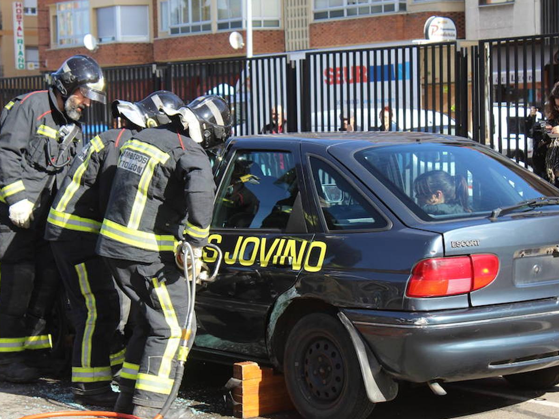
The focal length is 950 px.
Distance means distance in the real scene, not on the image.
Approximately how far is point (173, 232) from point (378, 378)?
1419 millimetres

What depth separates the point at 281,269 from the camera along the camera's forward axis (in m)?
5.42

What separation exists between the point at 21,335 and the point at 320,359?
2.46 meters

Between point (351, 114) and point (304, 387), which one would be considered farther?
point (351, 114)

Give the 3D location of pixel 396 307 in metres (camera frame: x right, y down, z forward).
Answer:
(0.59, 0.50, 4.82)

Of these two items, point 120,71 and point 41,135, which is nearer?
point 41,135

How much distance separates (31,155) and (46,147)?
0.11 meters

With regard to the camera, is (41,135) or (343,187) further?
(41,135)

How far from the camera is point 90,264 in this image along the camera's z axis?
6.04m

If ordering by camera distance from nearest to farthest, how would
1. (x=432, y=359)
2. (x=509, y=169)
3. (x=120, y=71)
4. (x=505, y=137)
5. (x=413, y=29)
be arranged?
(x=432, y=359), (x=509, y=169), (x=505, y=137), (x=120, y=71), (x=413, y=29)

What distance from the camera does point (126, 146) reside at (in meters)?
5.37

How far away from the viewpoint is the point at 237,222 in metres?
5.86

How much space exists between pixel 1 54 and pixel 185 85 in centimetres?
5539

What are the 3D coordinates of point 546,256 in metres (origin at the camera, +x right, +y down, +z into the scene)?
(1.43, 0.25, 5.09)

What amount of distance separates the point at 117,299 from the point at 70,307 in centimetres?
56

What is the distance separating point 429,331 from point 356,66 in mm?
7855

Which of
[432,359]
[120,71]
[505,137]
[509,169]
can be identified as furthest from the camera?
[120,71]

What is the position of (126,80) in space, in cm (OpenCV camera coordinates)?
(-252, -213, 1567)

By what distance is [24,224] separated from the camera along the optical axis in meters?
6.38

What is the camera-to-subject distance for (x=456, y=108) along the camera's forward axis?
37.0 feet

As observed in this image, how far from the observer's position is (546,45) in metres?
10.4

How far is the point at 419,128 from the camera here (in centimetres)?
1153

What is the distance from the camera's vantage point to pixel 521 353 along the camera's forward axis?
4.87 metres
